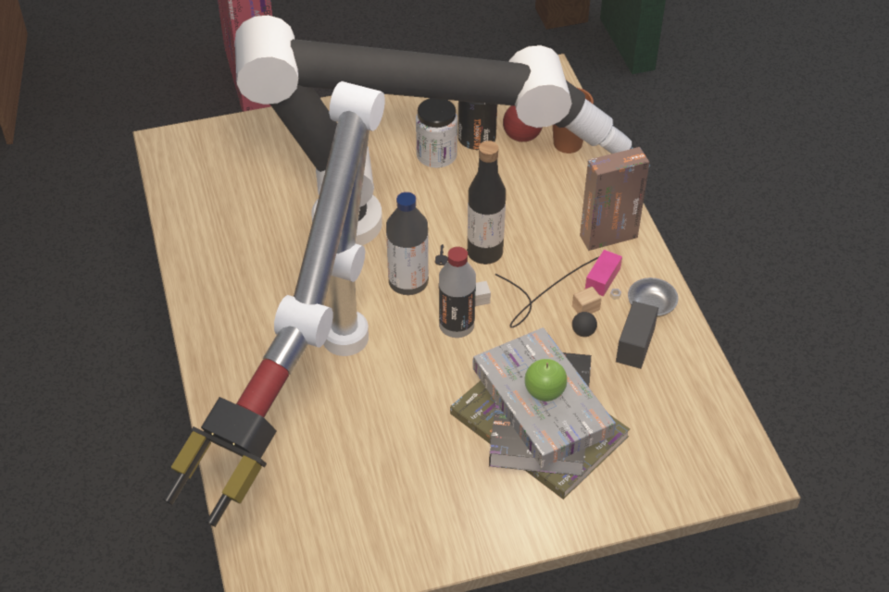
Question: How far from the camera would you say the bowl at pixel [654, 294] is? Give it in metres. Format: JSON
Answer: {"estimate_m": 2.21}

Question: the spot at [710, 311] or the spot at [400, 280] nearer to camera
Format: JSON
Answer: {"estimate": "spot at [400, 280]"}

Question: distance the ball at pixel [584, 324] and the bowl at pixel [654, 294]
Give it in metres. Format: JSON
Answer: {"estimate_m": 0.15}

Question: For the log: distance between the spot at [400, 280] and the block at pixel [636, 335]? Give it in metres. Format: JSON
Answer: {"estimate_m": 0.38}

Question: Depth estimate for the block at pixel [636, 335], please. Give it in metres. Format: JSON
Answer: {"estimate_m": 2.09}

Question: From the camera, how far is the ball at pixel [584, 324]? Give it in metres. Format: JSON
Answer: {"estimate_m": 2.13}

